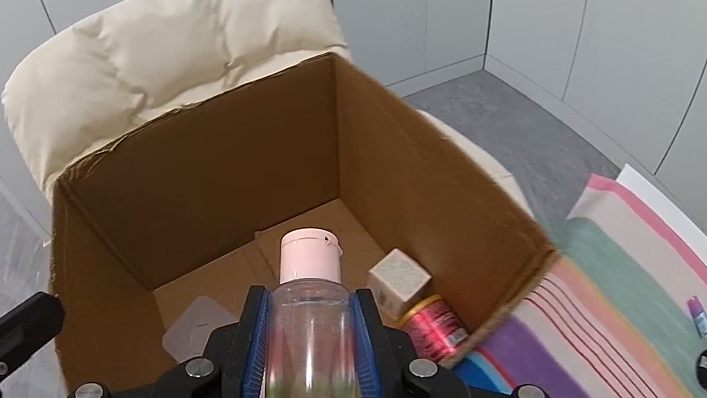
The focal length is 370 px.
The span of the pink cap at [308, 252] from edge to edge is 2.0 cm.
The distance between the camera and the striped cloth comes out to 27.4 cm.
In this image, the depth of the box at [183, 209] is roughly 37.4 cm.
